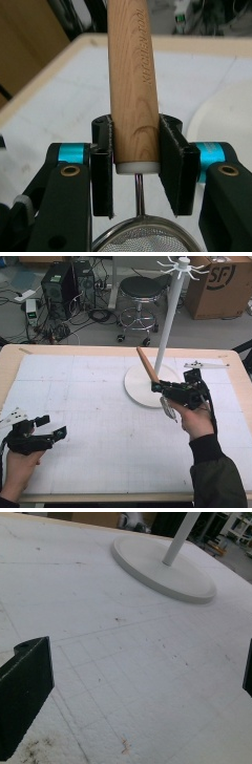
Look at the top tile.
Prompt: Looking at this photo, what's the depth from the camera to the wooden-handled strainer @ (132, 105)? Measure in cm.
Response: It's roughly 9.1 cm from the lens.

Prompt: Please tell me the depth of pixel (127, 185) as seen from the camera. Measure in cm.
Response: Around 29.9 cm.

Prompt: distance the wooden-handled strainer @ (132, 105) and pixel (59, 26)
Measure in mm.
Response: It's about 2189 mm.

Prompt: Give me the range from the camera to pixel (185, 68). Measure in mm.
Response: Around 407 mm.

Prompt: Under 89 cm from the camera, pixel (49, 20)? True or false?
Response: false

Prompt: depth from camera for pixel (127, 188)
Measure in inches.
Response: Looks like 11.6 in.

